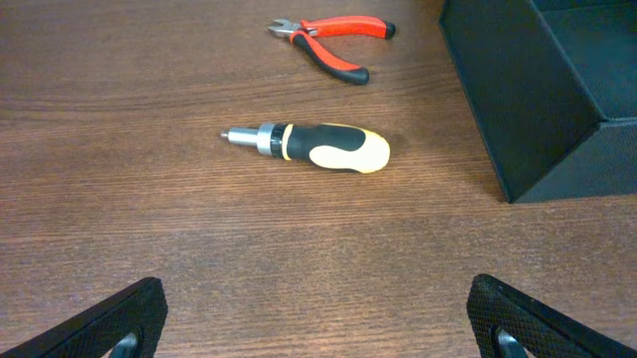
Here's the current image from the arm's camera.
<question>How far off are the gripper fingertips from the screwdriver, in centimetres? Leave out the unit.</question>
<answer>11.6</answer>
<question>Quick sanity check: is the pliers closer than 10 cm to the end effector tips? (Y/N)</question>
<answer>N.</answer>
